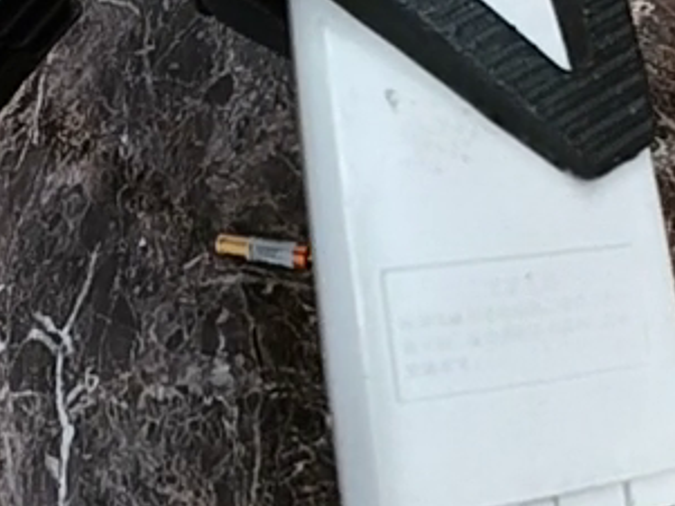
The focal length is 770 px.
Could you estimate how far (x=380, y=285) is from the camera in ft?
0.33

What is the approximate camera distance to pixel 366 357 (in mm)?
100

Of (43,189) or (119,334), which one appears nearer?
(119,334)

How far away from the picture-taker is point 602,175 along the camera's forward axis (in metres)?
0.11

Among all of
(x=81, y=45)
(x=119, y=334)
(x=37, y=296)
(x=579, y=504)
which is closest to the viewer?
(x=579, y=504)

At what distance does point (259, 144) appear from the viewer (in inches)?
13.12

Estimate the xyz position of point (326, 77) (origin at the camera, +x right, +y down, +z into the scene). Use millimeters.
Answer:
(-2, -25, 107)

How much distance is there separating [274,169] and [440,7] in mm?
229

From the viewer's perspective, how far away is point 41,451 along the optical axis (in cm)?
32.8

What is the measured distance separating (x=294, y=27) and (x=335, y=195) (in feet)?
0.09

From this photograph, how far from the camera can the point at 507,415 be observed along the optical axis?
0.10m

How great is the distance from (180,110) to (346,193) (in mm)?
274

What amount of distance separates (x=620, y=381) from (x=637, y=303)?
0.01 metres

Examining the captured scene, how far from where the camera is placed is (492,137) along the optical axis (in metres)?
0.11

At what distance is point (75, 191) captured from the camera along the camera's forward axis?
37.2 cm

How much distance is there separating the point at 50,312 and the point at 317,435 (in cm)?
15.4

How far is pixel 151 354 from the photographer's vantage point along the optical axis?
0.32 metres

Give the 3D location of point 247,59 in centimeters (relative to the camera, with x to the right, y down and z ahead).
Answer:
(-4.3, -9.1, 35.3)

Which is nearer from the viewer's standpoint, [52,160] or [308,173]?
[308,173]

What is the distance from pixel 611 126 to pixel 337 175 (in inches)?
1.56

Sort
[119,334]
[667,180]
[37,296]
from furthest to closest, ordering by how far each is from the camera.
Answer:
1. [37,296]
2. [119,334]
3. [667,180]

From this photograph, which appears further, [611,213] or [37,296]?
[37,296]

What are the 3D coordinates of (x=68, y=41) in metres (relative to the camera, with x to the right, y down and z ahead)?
(-0.158, -0.122, 0.419)
